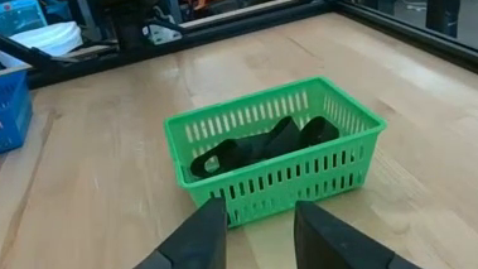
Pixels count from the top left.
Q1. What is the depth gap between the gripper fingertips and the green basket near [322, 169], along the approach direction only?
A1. Approx. 17.5 cm

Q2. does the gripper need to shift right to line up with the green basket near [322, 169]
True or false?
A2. True

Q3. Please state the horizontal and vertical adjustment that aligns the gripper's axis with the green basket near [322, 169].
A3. Right: 5.9 cm and down: 6.4 cm

